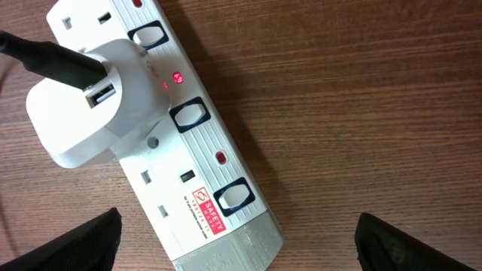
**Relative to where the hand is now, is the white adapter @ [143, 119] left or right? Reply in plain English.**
In the photo, the white adapter @ [143, 119] is found to the left of the gripper.

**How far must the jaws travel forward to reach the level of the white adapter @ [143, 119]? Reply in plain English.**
Projected onto the approach axis, the distance from the fingertips to the white adapter @ [143, 119] comes to 3.8 centimeters.

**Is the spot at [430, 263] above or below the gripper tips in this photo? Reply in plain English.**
The spot at [430, 263] appears below the gripper tips in the photo.

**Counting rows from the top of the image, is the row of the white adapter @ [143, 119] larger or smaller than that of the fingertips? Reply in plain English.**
The row number is smaller for the white adapter @ [143, 119].

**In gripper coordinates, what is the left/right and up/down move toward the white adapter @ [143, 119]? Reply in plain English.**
The in-plane displacement from the gripper axis to the white adapter @ [143, 119] amounts to 4.6 centimeters to the left and 2.9 centimeters up.

